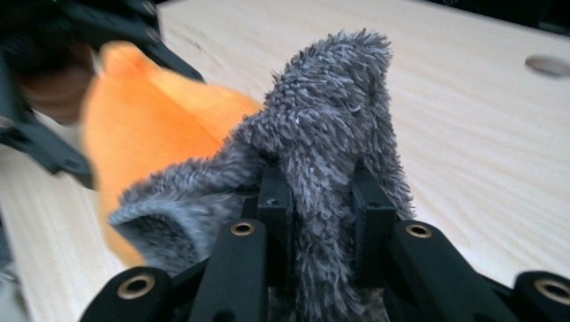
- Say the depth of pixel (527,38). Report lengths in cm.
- about 38.3 centimetres
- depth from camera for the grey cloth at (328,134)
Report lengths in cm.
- about 8.3 centimetres
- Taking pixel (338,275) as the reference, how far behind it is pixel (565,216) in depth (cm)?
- about 13.2 centimetres
